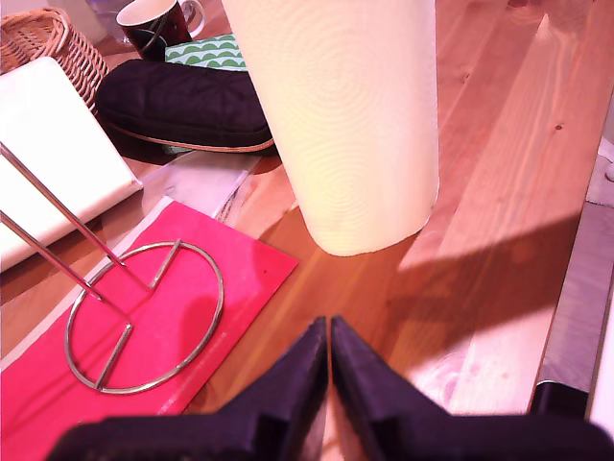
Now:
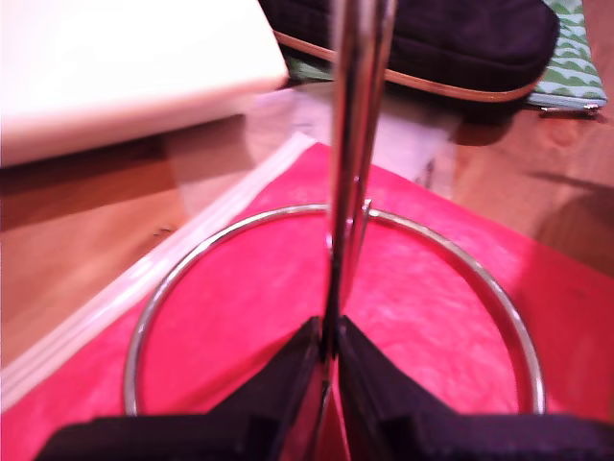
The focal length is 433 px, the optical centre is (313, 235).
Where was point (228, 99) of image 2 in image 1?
[112, 198]
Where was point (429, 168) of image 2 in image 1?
[234, 196]
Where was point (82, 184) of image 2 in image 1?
[66, 252]
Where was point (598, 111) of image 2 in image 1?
hidden
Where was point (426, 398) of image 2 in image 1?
on the gripper
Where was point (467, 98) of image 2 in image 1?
[248, 151]
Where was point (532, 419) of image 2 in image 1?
on the gripper
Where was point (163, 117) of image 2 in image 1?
[85, 217]
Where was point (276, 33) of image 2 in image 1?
[149, 137]
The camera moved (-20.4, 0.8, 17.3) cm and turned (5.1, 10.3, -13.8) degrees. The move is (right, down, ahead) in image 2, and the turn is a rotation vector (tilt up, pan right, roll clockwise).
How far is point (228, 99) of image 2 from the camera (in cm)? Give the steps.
Same point in image 1: (112, 198)
Lens distortion: small
Corrected for the turn = (112, 198) rotated by (-5.1, -10.3, 13.8) degrees = (23, 173)
Shift in x = 23 - 228 = -205 px
Pixels from centre = 23 - 313 = -290 px
Depth = (focal length · move right - pixels from centre · move ahead) / shift = (433 · (-20.4) - (-290) · 17.3) / (-205) = (-8833.2 - (-5017)) / (-205) = -3816.2 / (-205) = 18.6 cm
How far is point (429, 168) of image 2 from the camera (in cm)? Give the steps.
Same point in image 1: (234, 196)
Lens distortion: small
Corrected for the turn = (234, 196) rotated by (-5.1, -10.3, 13.8) degrees = (159, 205)
Shift in x = 159 - 429 = -270 px
Pixels from centre = 159 - 313 = -154 px
Depth = (focal length · move right - pixels from centre · move ahead) / shift = (433 · (-20.4) - (-154) · 17.3) / (-270) = (-8833.2 - (-2664.2)) / (-270) = -6169 / (-270) = 22.8 cm
